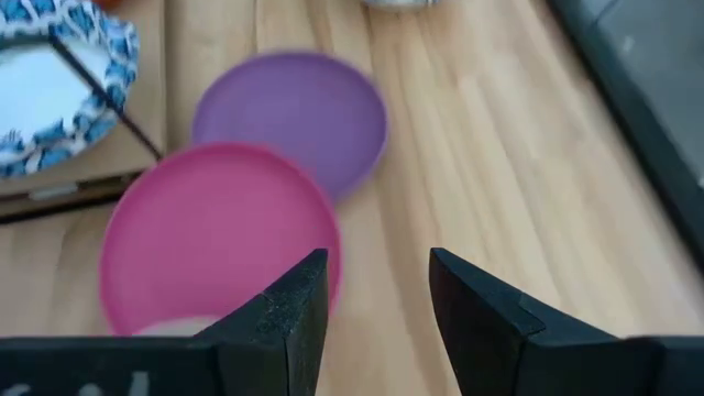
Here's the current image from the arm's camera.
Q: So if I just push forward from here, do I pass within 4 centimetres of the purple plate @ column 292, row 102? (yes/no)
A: No.
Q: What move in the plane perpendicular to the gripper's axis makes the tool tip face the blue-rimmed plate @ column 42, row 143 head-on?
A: Left: 23.7 centimetres, up: 0.3 centimetres.
